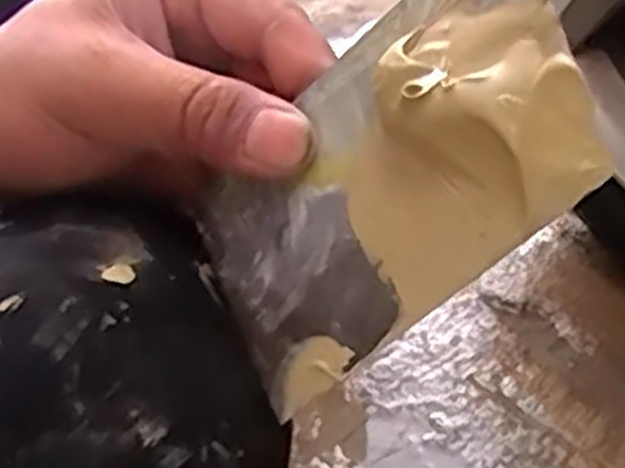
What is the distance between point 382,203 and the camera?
0.237 m

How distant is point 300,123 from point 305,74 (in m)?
0.016

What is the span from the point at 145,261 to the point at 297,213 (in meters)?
0.044

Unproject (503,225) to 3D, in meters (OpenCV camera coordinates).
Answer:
(0.044, -0.002, 0.213)

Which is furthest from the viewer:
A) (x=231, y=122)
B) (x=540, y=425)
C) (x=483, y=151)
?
(x=540, y=425)

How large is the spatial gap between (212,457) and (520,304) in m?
0.575

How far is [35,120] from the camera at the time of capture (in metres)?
0.262

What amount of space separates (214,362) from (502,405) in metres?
0.479

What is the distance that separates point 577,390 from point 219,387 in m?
0.508

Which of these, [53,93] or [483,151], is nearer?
[483,151]

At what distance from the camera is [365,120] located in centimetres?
24.3

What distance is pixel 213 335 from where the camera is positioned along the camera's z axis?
26.0 cm

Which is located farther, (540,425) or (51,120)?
(540,425)

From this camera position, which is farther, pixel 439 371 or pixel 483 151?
pixel 439 371

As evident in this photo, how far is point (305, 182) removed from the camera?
0.826 feet

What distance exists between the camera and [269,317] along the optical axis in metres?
0.258

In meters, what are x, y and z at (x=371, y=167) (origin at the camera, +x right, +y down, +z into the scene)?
(0.015, -0.017, 0.239)

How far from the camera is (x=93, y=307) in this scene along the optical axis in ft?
0.812

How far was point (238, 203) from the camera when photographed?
26.9 cm

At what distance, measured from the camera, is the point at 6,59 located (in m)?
0.268

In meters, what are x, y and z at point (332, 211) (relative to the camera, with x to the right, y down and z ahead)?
(0.006, -0.006, 0.247)

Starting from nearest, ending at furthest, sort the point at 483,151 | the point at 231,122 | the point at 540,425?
the point at 483,151
the point at 231,122
the point at 540,425

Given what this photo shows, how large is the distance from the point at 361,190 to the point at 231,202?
0.046 m
